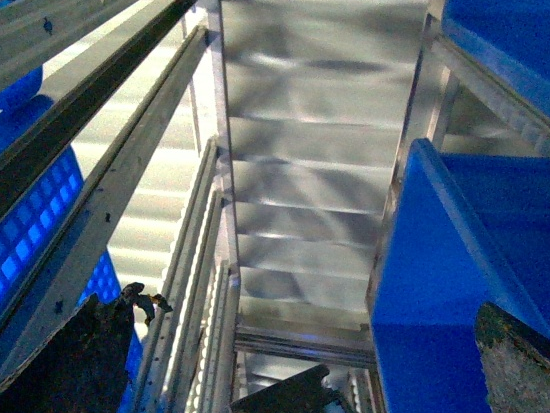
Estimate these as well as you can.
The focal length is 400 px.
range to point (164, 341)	59.2 cm.
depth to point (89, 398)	7.6 cm.
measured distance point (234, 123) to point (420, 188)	74.9 cm.
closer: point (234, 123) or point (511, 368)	Point (511, 368).
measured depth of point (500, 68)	30.6 cm.
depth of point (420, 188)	55.1 cm.
